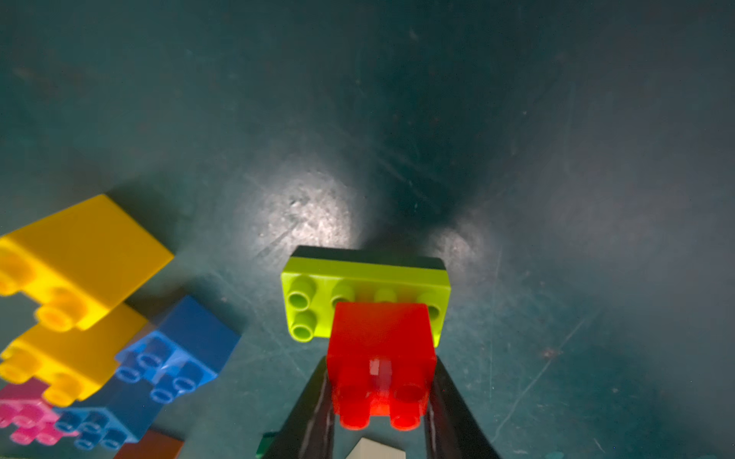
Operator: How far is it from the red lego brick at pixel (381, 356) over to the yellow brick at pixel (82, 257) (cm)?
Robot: about 10.1 cm
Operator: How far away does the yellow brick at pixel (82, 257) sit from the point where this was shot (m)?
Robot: about 0.084 m
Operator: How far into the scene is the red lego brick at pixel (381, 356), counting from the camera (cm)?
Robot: about 6.8 cm
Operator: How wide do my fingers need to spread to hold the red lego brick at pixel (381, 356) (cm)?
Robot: about 2.9 cm
